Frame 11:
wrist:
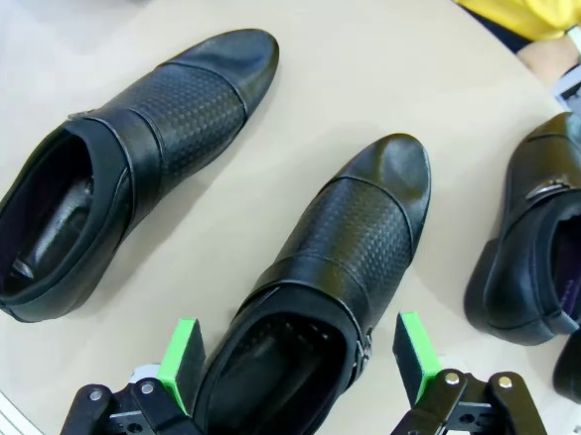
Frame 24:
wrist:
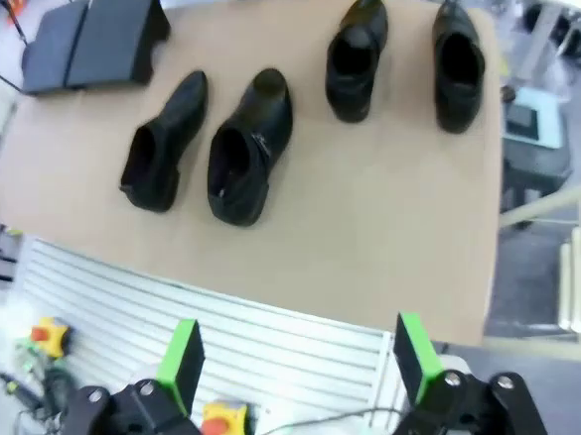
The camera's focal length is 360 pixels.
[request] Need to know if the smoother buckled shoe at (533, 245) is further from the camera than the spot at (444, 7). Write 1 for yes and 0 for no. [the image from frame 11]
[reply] 0
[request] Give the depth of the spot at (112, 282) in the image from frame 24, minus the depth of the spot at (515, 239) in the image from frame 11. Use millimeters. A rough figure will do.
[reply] 507
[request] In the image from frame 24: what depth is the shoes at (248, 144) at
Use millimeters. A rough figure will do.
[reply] 481
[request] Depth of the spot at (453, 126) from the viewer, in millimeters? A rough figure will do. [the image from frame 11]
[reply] 304
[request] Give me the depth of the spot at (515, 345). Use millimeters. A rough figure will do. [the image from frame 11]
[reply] 280
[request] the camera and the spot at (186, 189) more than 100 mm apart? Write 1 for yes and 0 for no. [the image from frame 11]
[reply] 1
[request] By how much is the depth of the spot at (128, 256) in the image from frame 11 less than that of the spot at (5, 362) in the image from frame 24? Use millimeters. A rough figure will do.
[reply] 422
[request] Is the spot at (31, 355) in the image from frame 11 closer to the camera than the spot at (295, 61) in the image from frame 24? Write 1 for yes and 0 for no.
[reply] 1
